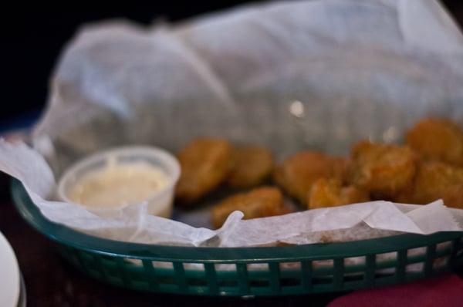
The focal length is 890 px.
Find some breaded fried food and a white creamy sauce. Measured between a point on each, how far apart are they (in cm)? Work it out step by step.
Breaded fried food: pixel (250, 205), depth ~ 44.2 cm
White creamy sauce: pixel (118, 185), depth ~ 48.8 cm
Difference in the image plane ~ 7.2 cm
Depth difference = 48.8 - 44.2 = 4.6 cm
Distance = sqrt(difference in the image plane**2 + depth difference**2) = sqrt(7.2**2 + 4.6**2) = 8.5 cm
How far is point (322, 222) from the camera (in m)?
0.391
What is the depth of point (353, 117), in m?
0.529
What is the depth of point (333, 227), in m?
0.390
